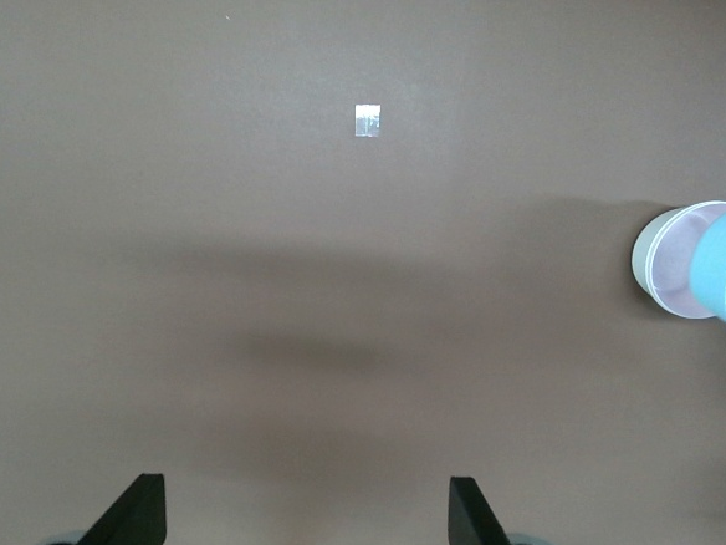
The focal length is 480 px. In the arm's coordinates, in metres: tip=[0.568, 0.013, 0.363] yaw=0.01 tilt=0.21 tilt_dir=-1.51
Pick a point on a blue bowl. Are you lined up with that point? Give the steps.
Blue bowl: at (712, 260)
Where the gripper would land: (325, 260)
Gap right in the picture: about 0.350 m
Gap up in the picture: about 0.011 m
Picture right, in the arm's axes = (cos(yaw), sin(yaw)) = (cos(0.01), sin(0.01)) = (1.000, 0.010)
Picture up, in the arm's axes = (-sin(yaw), cos(yaw)) = (-0.010, 1.000)
Move = gap right * picture right + gap up * picture up = 0.350 * (1.000, 0.010) + 0.011 * (-0.010, 1.000) = (0.350, 0.014) m
New position = tip + move = (0.568, 0.013) + (0.350, 0.014) = (0.918, 0.027) m
Distance to move = sqrt(0.350^2 + 0.014^2) = 0.350 m
Lined up (within 0.02 m)? 0.350 >= 0.02, so no
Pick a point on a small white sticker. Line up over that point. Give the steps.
Small white sticker: at (367, 112)
Where the gripper would land: (325, 260)
Gap right in the picture: about 0.046 m
Gap up in the picture: about 0.148 m
Picture right, in the arm's axes = (cos(yaw), sin(yaw)) = (cos(0.01), sin(0.01)) = (1.000, 0.010)
Picture up, in the arm's axes = (-sin(yaw), cos(yaw)) = (-0.010, 1.000)
Move = gap right * picture right + gap up * picture up = 0.046 * (1.000, 0.010) + 0.148 * (-0.010, 1.000) = (0.045, 0.148) m
New position = tip + move = (0.568, 0.013) + (0.045, 0.148) = (0.613, 0.161) m
Distance to move = sqrt(0.045^2 + 0.148^2) = 0.155 m
Lined up before the move (within 0.02 m)? 0.155 >= 0.02, so no
